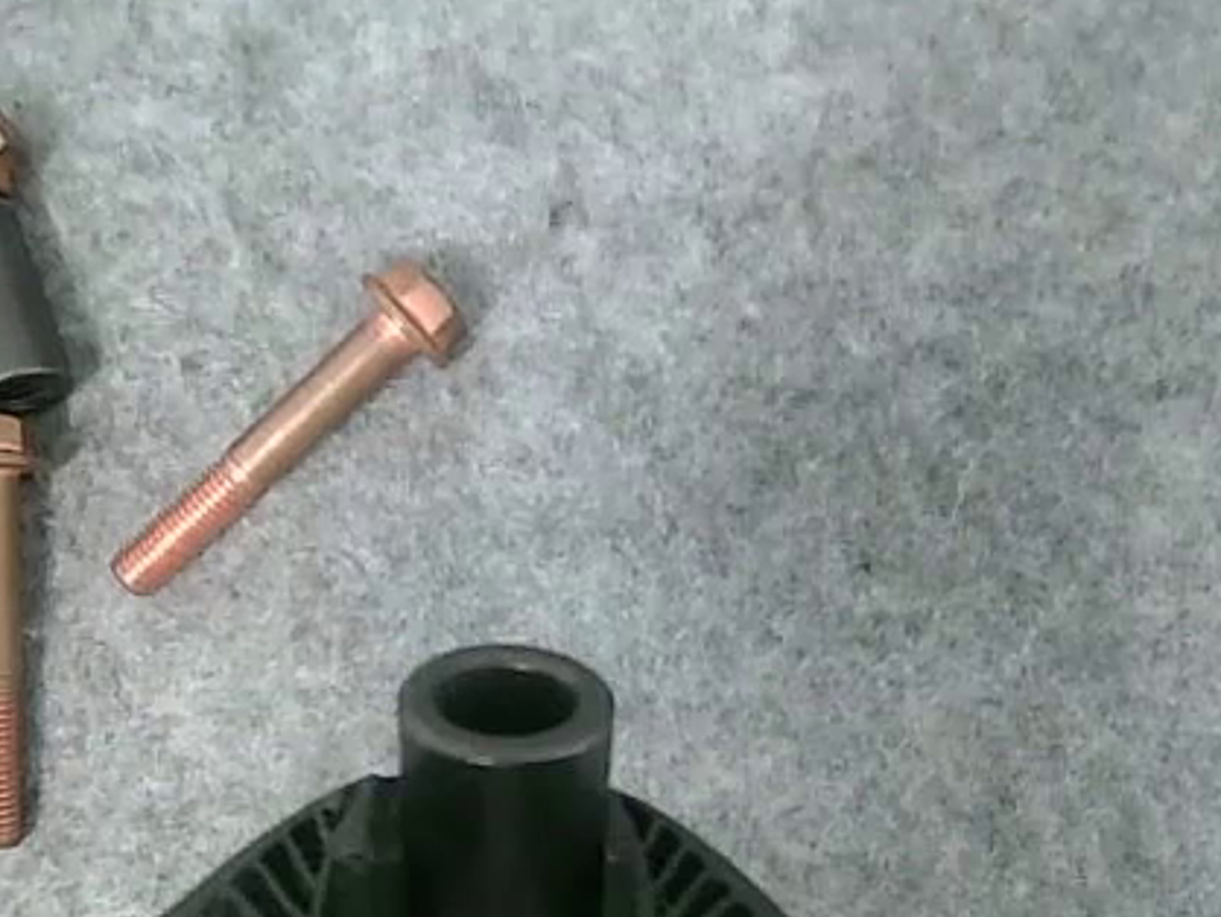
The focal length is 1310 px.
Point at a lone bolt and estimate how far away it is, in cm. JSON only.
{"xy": [284, 433], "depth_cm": 22.5}
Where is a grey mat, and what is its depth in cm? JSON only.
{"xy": [1015, 348], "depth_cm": 22.6}
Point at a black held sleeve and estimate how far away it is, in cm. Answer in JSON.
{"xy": [506, 798], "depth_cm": 11.6}
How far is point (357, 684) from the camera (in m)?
0.23
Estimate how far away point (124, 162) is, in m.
0.24
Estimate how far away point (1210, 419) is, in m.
0.22
